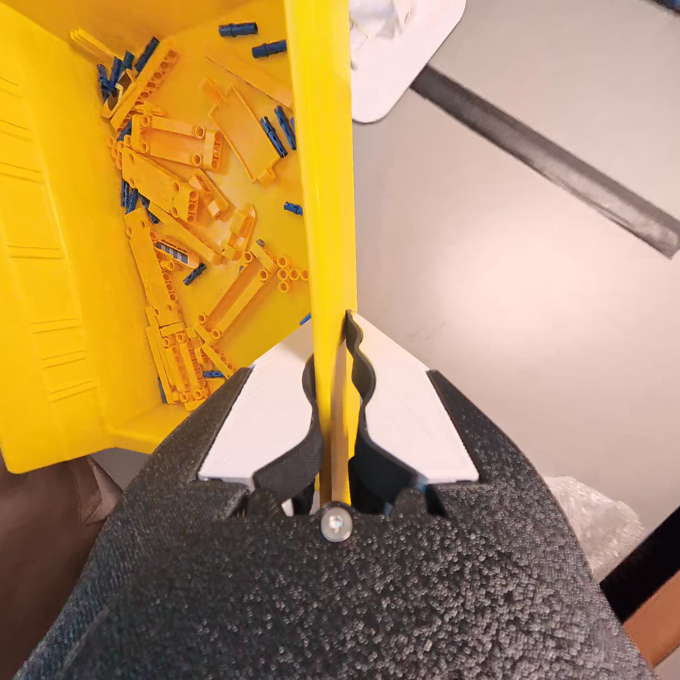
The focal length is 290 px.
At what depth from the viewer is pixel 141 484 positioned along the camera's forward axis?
0.062m

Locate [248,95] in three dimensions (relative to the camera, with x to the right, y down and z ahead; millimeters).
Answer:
(-53, -143, 167)

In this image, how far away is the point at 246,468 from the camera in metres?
0.065

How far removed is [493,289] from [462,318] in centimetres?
4.2

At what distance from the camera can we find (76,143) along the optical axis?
188 mm

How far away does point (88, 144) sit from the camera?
193mm

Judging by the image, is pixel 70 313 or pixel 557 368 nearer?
pixel 70 313

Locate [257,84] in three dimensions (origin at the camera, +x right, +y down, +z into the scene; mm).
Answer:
(-47, -144, 161)

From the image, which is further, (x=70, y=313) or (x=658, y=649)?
(x=658, y=649)

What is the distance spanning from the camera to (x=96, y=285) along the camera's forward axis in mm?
202

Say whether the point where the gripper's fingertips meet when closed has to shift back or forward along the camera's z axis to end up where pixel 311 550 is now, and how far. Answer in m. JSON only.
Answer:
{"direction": "back", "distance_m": 0.104}

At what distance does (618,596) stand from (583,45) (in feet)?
1.714

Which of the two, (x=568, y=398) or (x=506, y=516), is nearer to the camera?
(x=506, y=516)

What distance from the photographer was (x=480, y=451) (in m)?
0.069

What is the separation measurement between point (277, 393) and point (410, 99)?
36.6cm

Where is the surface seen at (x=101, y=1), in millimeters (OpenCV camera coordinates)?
(-129, -184, 155)

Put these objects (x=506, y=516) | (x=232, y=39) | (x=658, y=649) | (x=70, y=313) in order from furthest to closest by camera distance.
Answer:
1. (x=658, y=649)
2. (x=70, y=313)
3. (x=232, y=39)
4. (x=506, y=516)

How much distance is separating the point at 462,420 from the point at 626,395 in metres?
0.308

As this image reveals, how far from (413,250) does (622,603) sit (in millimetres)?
379

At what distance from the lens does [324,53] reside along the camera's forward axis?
101mm

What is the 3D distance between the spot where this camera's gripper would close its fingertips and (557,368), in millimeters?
253

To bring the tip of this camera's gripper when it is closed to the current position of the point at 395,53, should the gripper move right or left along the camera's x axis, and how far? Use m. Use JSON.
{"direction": "right", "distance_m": 0.059}

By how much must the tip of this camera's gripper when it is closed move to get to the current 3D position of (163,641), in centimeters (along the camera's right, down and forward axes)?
(-2.4, 5.6, -11.4)

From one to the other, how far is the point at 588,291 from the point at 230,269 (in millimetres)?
327

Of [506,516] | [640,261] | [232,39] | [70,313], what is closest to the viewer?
[506,516]

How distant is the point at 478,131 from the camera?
29.6 cm

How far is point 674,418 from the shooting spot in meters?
0.263
